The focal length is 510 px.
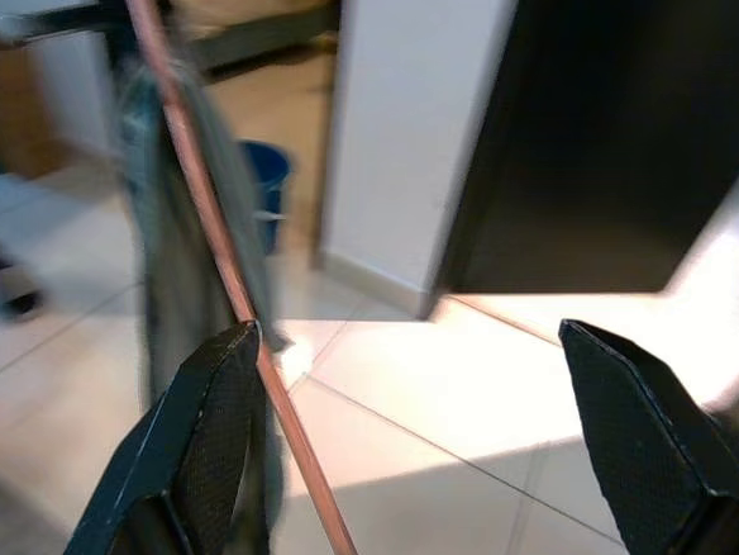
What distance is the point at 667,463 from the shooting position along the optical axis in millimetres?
74

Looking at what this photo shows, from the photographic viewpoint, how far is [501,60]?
968 millimetres

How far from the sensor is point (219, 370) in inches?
3.45

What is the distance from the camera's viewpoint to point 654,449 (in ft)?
0.252

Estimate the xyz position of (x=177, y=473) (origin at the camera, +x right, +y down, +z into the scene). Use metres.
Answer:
(-0.026, 0.027, 0.069)

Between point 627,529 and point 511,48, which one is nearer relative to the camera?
point 627,529

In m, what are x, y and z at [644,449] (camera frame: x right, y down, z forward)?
(0.043, 0.027, 0.079)

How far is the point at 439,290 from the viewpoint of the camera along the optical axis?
49.95 inches

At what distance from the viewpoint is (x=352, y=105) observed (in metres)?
1.123

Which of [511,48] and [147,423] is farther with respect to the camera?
[511,48]

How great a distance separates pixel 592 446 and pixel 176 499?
2.86 inches

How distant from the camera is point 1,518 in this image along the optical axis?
2.974 feet

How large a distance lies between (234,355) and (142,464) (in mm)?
29

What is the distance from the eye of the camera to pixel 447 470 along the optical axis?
3.392 feet

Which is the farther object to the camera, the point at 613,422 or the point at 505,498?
the point at 505,498

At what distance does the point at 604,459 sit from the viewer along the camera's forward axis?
9.1 centimetres

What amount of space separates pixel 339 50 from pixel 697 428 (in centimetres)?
111.2

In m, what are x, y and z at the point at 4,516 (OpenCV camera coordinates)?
(-0.648, 0.423, 0.908)

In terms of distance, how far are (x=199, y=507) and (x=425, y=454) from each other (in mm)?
1045
